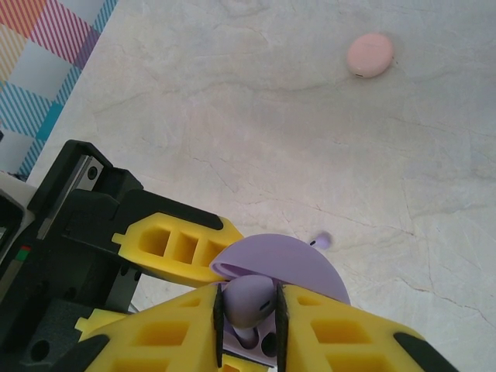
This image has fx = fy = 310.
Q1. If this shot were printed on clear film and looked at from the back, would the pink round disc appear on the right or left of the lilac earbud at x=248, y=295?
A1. left

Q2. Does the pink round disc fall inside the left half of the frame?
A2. no

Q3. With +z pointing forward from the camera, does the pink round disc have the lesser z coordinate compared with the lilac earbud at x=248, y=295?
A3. no

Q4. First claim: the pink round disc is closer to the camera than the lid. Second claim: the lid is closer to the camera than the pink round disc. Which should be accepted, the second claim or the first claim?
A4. the second claim

